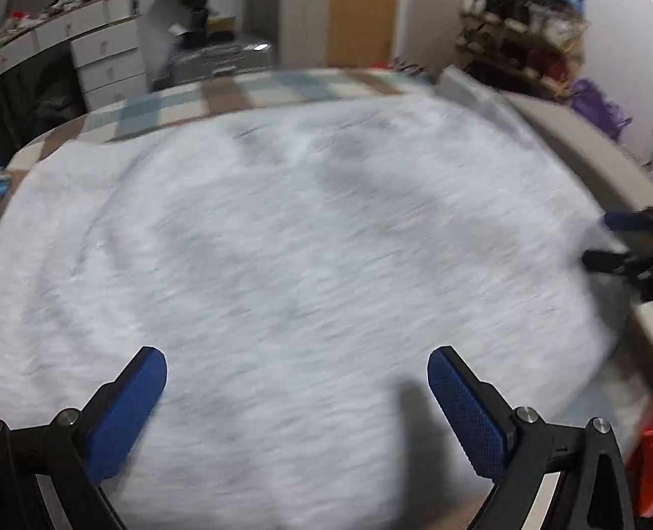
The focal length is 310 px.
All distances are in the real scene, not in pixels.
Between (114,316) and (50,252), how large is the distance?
0.083 metres

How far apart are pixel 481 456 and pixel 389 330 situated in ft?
0.259

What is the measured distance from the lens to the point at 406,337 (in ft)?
0.460

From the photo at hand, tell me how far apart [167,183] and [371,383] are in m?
0.170

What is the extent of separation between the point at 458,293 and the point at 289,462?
117 mm

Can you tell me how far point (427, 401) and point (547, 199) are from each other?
21.9cm

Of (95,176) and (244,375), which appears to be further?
(95,176)

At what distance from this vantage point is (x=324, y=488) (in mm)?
96

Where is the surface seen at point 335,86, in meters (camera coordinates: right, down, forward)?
(0.020, -0.285, 0.445)

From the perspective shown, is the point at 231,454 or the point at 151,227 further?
the point at 151,227

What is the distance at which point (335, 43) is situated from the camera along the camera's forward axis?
1.860 meters

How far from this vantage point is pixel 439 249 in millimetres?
175

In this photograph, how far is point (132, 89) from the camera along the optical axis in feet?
3.917

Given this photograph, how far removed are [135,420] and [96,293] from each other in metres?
0.086

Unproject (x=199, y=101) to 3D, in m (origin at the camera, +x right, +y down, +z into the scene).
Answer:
(-0.180, -0.240, 0.384)

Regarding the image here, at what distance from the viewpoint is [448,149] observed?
235 millimetres

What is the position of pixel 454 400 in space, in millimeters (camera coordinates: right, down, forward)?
(43, 45, 91)

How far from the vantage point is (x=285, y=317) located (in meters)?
0.143

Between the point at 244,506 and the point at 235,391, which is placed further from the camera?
the point at 235,391

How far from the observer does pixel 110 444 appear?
60mm

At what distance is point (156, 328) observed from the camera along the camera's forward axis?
13.0cm

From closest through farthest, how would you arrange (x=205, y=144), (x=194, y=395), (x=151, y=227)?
(x=194, y=395) → (x=151, y=227) → (x=205, y=144)

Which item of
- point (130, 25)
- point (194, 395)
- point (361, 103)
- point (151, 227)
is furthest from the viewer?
point (130, 25)
